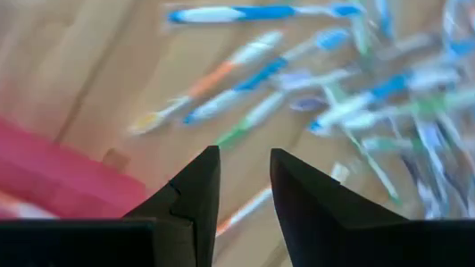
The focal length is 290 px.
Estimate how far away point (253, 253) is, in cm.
32.8
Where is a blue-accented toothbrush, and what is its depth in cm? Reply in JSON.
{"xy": [330, 38], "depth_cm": 28.9}
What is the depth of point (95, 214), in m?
0.298
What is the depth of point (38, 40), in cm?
26.5
